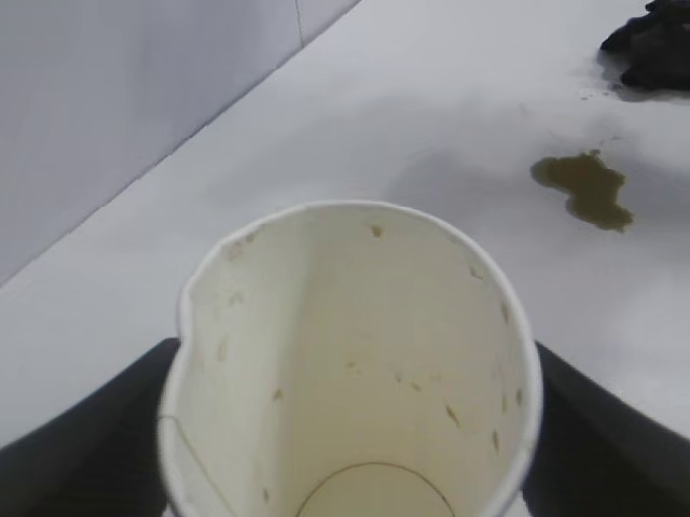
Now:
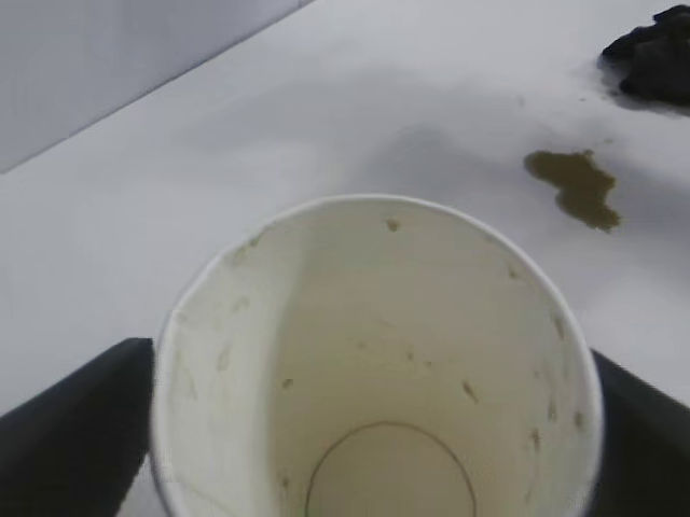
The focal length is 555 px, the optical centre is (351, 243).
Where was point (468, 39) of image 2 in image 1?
[465, 54]
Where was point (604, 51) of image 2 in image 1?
[602, 45]
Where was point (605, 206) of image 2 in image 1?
[616, 205]
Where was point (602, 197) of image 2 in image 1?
[612, 197]
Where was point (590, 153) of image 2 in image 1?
[597, 153]
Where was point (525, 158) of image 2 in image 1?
[532, 168]
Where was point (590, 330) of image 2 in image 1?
[611, 334]
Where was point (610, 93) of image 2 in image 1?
[612, 87]
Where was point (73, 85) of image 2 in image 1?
[99, 161]
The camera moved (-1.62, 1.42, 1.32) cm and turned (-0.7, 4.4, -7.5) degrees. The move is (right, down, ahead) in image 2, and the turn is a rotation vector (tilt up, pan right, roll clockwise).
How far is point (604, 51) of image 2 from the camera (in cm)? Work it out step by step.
Match in image 1: (602, 45)
Lens distortion: small
With the camera's turn undone = (602, 45) rotated by (0.7, -4.4, 7.5) degrees = (576, 75)
Parallax in x = 576 - 604 = -28 px
Pixels from centre = 576 - 351 = 225 px
Depth = (focal length * move right - pixels from centre * move ahead) / parallax = (555 * (-1.62) - 225 * 1.32) / (-28) = (-899.1 - 297) / (-28) = -1196.1 / (-28) = 42.7 cm
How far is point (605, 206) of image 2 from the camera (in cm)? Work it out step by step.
Match in image 1: (616, 205)
Lens distortion: small
With the camera's turn undone = (616, 205) rotated by (0.7, -4.4, 7.5) degrees = (569, 231)
Parallax in x = 569 - 605 = -36 px
Pixels from centre = 569 - 351 = 218 px
Depth = (focal length * move right - pixels from centre * move ahead) / parallax = (555 * (-1.62) - 218 * 1.32) / (-36) = (-899.1 - 287.76) / (-36) = -1186.86 / (-36) = 33.0 cm
